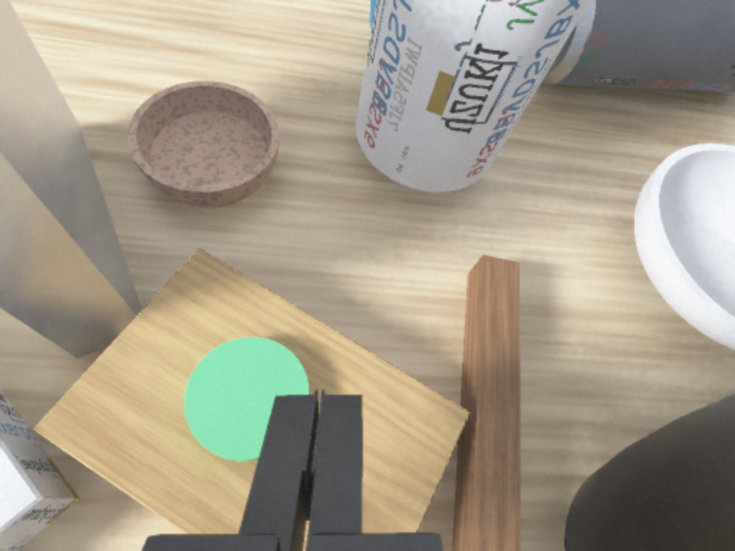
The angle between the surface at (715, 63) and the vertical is 8°.
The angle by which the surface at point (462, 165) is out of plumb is 0°.
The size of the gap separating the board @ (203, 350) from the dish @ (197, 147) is 25 millimetres.
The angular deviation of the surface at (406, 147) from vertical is 0°.
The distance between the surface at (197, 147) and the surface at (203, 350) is 94 millimetres.
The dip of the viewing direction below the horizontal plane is 62°.
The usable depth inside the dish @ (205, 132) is 12 millimetres.
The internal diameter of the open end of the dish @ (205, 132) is 50 millimetres.
